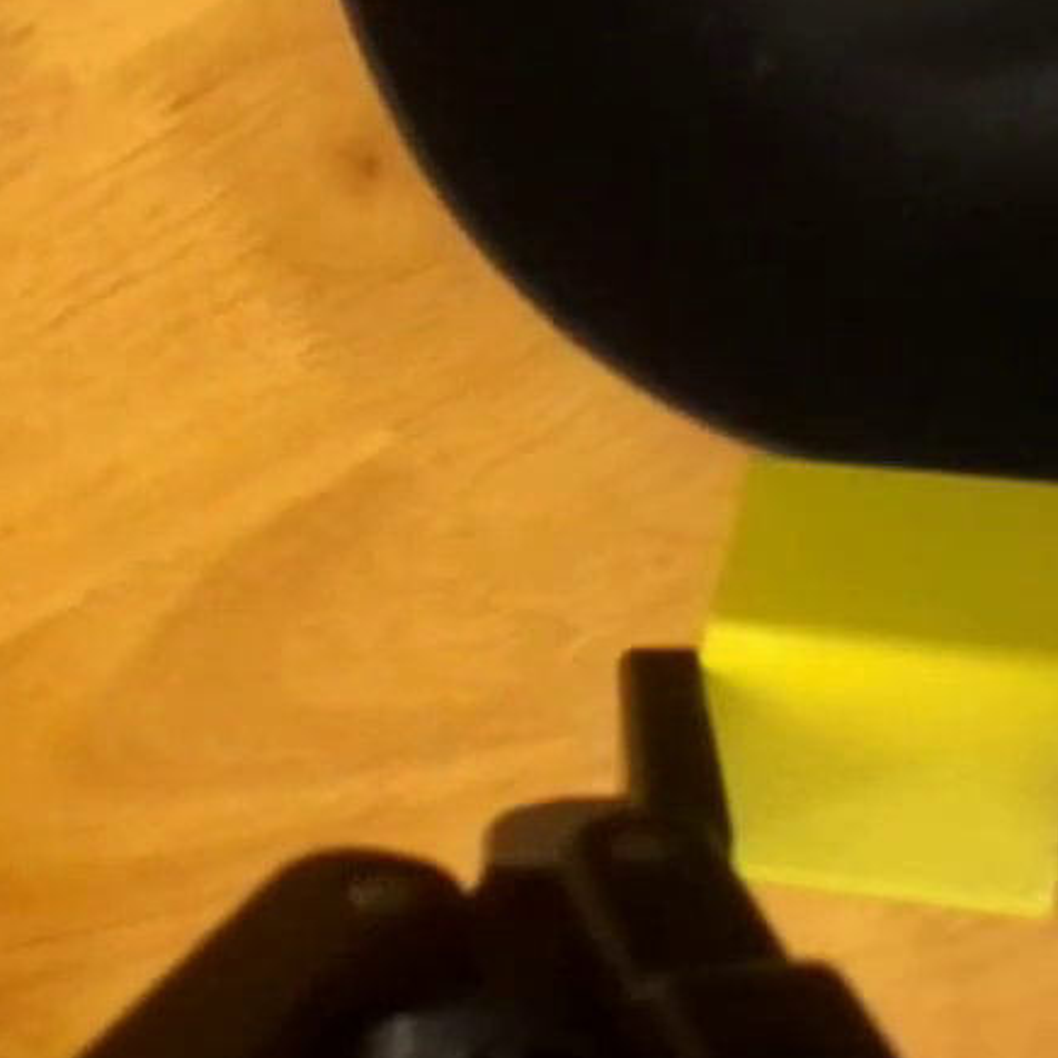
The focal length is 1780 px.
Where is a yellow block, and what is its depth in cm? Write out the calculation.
Position in the image: (903, 595)
Opposite edges: (873, 895), (914, 474)
Apparent span = sqrt((914 - 873)**2 + (895 - 474)**2) = 423 px
Physical span ~ 4.0 cm
Distance = focal length * physical span / apparent span = 1780 * 4.0 / 423 = 16.8 cm
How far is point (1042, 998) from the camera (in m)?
0.363
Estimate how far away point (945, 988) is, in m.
0.364
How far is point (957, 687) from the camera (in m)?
0.157
